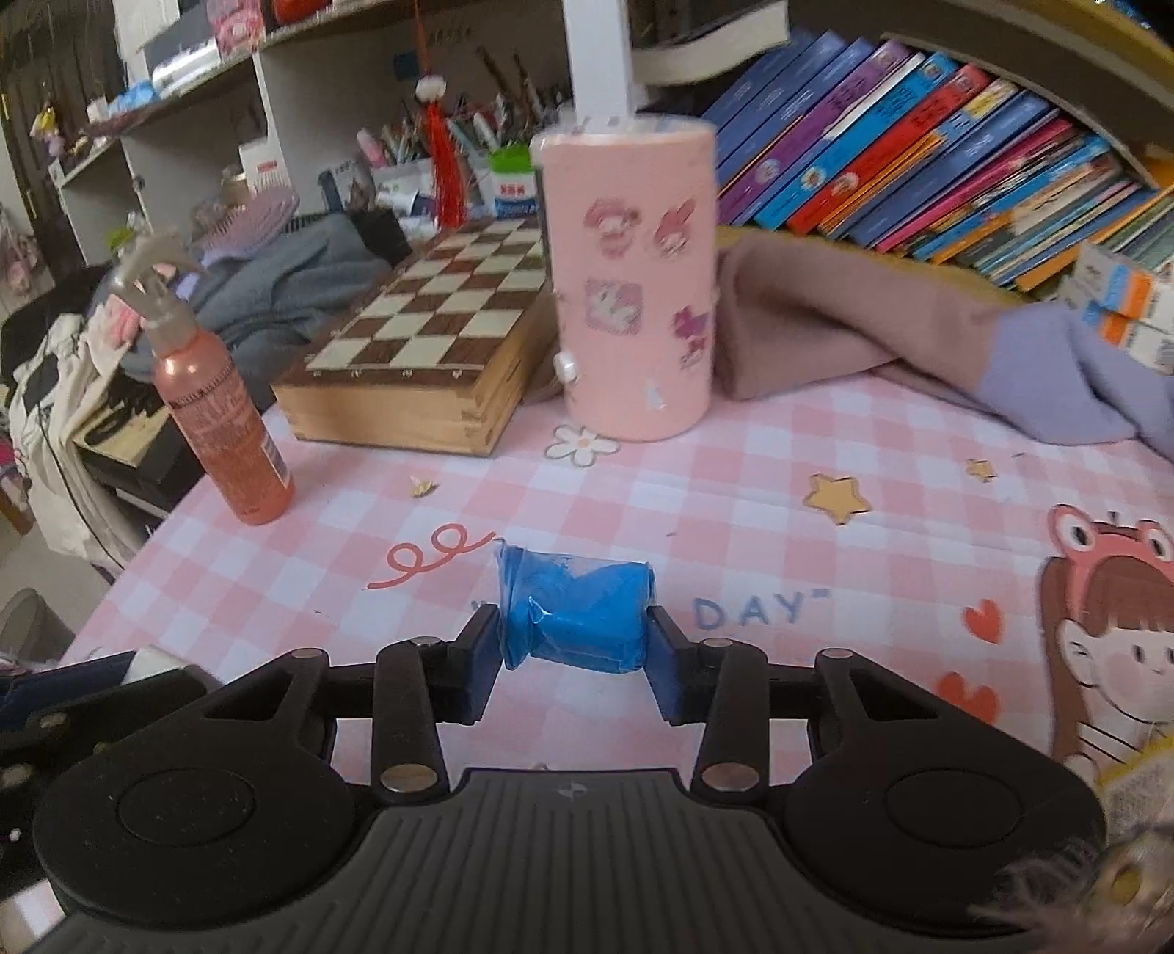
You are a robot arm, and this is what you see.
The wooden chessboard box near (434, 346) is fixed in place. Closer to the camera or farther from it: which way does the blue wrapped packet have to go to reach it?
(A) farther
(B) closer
(A) farther
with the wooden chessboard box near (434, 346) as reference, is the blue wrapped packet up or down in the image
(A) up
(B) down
(B) down
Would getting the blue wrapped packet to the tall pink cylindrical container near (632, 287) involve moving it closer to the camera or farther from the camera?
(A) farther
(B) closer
(A) farther
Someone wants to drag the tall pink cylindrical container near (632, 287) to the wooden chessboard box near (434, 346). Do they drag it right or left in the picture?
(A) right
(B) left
(B) left
